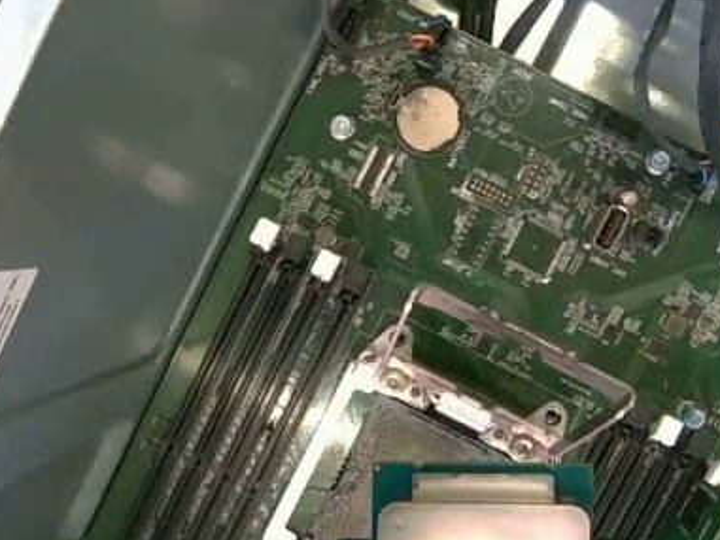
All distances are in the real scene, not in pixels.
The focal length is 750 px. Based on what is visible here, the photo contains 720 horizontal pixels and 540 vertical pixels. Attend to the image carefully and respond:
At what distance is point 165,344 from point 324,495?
7.1 cm

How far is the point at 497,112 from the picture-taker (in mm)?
237

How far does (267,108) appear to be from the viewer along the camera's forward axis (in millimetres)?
229

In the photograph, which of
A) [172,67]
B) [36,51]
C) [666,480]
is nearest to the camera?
[36,51]

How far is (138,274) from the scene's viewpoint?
0.198m

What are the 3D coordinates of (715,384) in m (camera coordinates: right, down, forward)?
(0.115, 0.037, 0.231)

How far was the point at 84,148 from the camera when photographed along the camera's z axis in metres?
0.142

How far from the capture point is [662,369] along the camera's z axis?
233 mm

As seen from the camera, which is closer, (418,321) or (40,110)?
(40,110)

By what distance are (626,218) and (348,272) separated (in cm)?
8.5

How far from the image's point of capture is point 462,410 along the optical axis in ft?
0.769

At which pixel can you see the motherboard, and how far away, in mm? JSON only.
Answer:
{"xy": [558, 178], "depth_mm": 235}

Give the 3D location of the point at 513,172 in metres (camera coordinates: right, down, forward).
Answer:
(0.049, -0.031, 0.237)

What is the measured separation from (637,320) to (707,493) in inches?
2.25

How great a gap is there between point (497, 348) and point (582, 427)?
1.50 inches

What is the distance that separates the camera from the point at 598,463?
235 millimetres

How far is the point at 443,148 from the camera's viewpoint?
23.7cm

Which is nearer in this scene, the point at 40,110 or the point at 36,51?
the point at 36,51
